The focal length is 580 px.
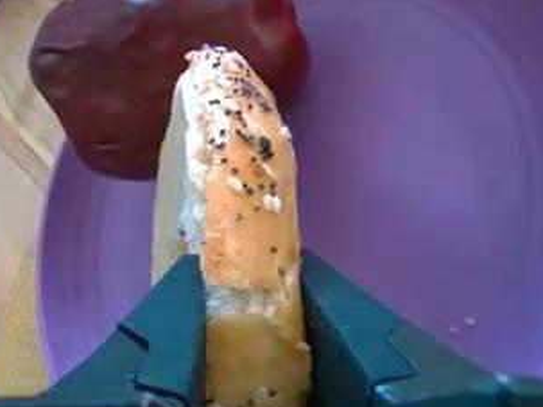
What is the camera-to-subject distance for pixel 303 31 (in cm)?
20.5

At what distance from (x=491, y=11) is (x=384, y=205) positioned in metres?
0.059

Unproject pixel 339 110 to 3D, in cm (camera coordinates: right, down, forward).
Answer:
(2.1, -3.0, 19.2)

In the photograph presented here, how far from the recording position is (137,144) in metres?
0.173

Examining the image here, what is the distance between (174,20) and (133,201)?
0.278 feet

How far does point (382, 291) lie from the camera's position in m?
0.169

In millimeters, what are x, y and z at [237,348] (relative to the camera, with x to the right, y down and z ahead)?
(-5, 21, 85)

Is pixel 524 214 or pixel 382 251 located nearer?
pixel 524 214

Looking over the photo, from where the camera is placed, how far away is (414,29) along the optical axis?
18.1 centimetres

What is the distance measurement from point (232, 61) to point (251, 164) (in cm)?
2.9

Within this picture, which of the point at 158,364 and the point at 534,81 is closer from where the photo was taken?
the point at 158,364

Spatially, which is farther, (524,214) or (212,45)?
(212,45)

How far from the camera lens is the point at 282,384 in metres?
0.086

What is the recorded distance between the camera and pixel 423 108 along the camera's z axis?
176mm

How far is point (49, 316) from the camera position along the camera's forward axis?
0.211 metres

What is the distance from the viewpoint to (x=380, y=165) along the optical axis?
179 millimetres

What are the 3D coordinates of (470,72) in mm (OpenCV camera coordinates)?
(54, -36, 168)

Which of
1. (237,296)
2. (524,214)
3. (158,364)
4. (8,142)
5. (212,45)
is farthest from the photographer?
(8,142)

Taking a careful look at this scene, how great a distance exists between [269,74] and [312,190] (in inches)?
1.55

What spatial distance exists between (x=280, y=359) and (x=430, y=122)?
0.355 feet

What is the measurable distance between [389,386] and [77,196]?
0.192 metres

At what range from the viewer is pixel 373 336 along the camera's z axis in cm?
7.6

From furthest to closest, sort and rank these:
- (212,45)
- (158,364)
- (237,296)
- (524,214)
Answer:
(212,45)
(524,214)
(237,296)
(158,364)
